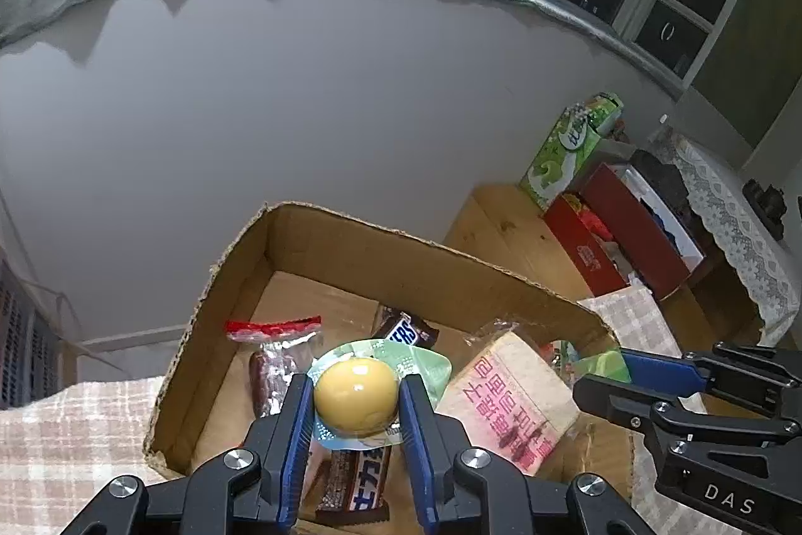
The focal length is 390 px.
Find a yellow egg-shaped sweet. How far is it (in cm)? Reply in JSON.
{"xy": [355, 391], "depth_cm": 11.0}
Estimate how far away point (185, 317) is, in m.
0.860
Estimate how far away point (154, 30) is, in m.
0.346
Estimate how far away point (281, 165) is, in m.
0.607
